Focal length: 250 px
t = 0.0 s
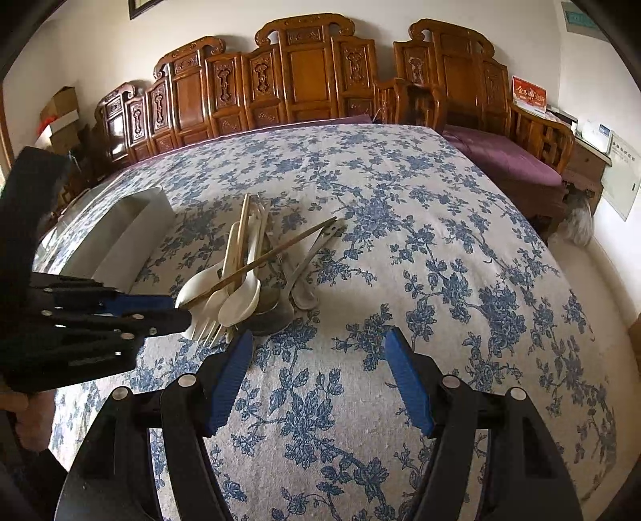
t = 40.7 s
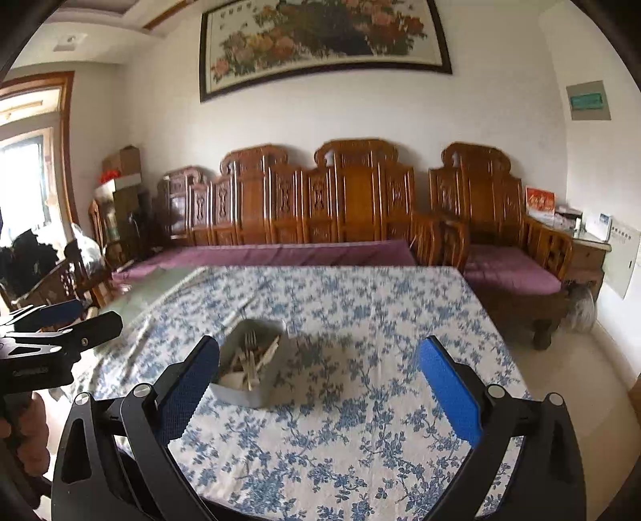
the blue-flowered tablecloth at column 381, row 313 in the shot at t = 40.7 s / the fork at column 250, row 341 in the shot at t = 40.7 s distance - 336 mm
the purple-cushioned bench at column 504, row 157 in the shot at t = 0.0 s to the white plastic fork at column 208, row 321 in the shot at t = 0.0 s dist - 992 mm
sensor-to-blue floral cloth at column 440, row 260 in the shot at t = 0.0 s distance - 217 mm
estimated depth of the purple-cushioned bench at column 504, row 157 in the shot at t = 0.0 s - 635 mm
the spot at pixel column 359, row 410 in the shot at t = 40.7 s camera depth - 370 mm
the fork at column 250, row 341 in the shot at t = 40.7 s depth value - 544 mm
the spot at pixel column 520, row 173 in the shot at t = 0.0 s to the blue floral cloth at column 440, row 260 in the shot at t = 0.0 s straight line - 792 mm
